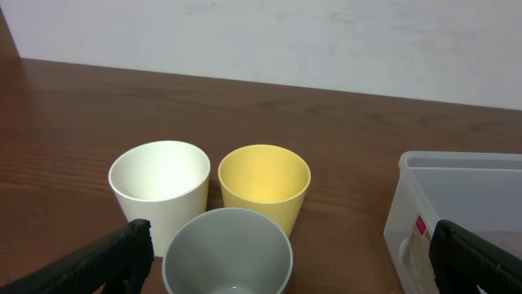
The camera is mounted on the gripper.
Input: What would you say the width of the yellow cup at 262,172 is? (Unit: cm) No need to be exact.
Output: approximately 8 centimeters
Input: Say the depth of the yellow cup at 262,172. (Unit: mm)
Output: approximately 288 millimeters
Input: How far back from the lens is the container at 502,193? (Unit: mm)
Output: approximately 293 millimeters
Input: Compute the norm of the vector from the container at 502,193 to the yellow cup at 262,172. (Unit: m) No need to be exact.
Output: approximately 0.24 meters
